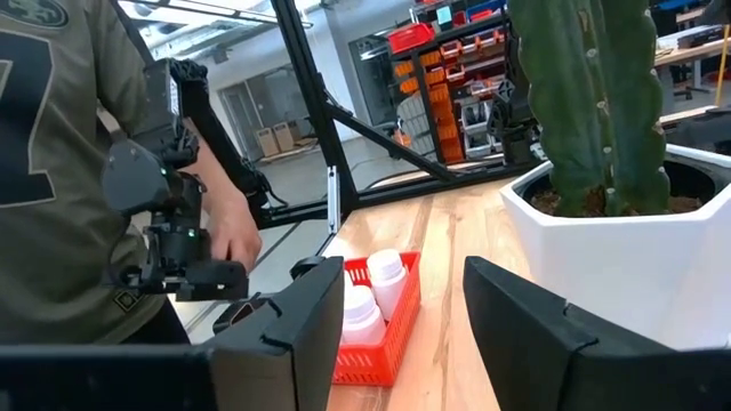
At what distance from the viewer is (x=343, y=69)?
449.2 centimetres

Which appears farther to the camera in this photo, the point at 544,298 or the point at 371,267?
the point at 371,267

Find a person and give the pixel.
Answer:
[69, 171]

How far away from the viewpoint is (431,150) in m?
2.591

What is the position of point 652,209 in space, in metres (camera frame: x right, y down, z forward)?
(0.173, 0.002, 0.221)

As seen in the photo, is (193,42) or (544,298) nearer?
(544,298)

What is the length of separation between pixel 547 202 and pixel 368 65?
447.6 cm

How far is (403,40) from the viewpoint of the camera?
239.5 cm

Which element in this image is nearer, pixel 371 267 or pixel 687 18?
pixel 371 267

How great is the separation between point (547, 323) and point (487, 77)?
2.565 m

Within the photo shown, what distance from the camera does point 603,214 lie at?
0.773ft

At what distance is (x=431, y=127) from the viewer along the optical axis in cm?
252.5

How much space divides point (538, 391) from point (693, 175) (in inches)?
10.07

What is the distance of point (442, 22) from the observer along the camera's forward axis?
2.404 meters

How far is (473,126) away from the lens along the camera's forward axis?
2417 mm

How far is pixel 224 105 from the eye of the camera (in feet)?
15.542

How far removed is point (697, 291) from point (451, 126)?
2.387 metres

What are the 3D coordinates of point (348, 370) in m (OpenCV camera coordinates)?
(-0.014, 0.143, 0.322)
